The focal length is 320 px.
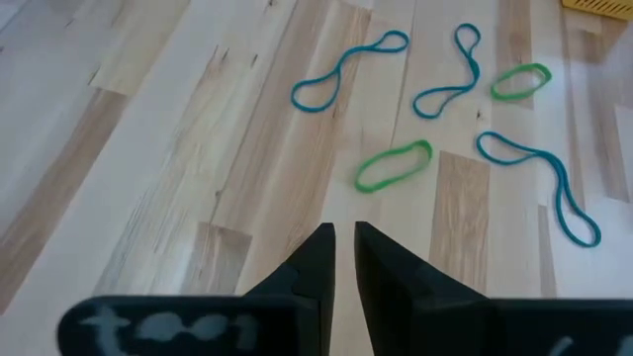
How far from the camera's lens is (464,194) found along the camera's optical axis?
10.48 inches

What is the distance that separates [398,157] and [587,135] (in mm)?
197

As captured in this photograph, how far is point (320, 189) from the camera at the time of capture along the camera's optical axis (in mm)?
253

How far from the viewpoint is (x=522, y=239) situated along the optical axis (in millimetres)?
256

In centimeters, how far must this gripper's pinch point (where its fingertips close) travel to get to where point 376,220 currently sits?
14.4

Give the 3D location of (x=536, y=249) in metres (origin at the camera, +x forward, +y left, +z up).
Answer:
(0.255, -0.175, -0.055)

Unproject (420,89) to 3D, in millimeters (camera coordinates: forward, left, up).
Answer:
(304, -97, 87)

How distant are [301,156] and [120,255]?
0.148 metres

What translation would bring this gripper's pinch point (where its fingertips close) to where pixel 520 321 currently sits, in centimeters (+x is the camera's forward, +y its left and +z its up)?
(-7.4, -1.3, 0.3)

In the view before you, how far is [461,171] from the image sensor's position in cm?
27.4

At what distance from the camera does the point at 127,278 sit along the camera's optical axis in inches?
8.38

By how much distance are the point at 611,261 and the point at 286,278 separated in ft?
1.031

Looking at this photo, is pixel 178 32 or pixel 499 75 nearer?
pixel 178 32

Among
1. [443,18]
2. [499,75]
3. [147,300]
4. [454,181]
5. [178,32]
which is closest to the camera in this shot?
[147,300]

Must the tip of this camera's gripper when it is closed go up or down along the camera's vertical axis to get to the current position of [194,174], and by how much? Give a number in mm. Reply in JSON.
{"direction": "up", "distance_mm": 24}

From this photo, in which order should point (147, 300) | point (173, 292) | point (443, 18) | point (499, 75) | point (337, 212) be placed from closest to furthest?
point (147, 300), point (173, 292), point (337, 212), point (499, 75), point (443, 18)

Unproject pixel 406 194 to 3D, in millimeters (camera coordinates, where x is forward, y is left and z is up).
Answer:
(260, -71, -10)

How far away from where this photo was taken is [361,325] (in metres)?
0.218

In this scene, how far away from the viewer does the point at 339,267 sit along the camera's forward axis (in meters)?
0.232

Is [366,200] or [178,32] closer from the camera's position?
[366,200]

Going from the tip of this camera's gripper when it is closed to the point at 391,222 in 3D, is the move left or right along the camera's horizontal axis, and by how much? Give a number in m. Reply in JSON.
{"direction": "right", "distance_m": 0.046}

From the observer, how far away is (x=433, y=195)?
0.262m

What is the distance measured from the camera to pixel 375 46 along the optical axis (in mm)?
317

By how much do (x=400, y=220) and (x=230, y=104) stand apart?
17.0cm

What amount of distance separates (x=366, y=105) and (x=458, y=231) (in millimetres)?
133

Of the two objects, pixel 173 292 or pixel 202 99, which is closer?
pixel 173 292

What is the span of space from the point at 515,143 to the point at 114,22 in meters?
0.385
